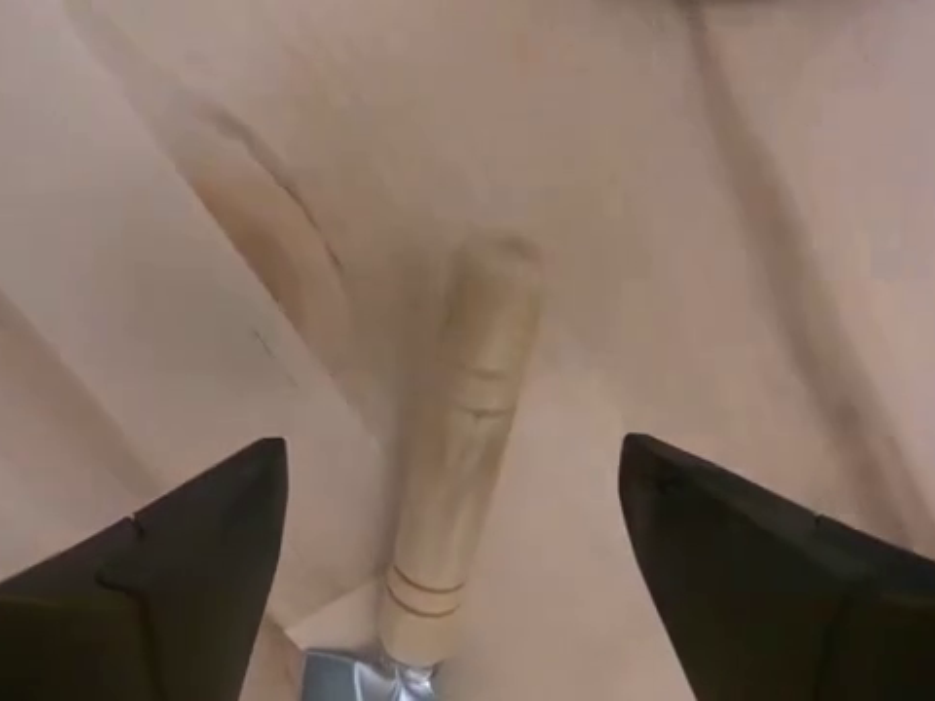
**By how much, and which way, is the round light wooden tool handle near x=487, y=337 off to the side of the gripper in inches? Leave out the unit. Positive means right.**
0.3

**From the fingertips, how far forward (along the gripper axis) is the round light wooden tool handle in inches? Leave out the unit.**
0.8

